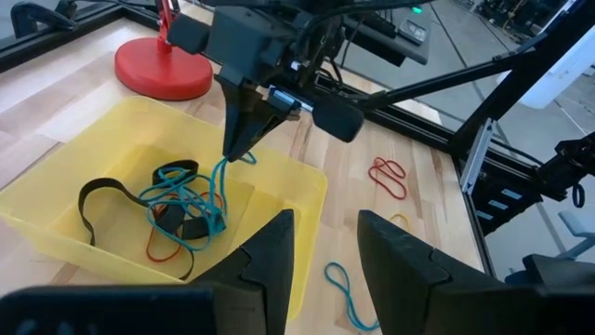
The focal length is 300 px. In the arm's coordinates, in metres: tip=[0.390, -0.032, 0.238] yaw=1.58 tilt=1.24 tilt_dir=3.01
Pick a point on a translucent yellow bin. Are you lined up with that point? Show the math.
Translucent yellow bin: at (145, 135)
Going straight down, the gripper lands: below the picture
Gap right in the picture ~ -0.147 m
Gap up in the picture ~ 0.247 m
Picture right, in the arm's axes = (cos(yaw), sin(yaw)) = (cos(1.58), sin(1.58)) = (-0.009, 1.000)
Picture up, in the arm's axes = (-sin(yaw), cos(yaw)) = (-1.000, -0.009)
Move = gap right * picture right + gap up * picture up = -0.147 * (-0.009, 1.000) + 0.247 * (-1.000, -0.009) = (-0.246, -0.149) m
Target = tip + move = (0.390, -0.032) + (-0.246, -0.149) = (0.144, -0.181) m
Length of the move = sqrt((-0.246)**2 + (-0.149)**2) = 0.288 m
Lined up (within 0.02 m)? 0.288 >= 0.02, so no
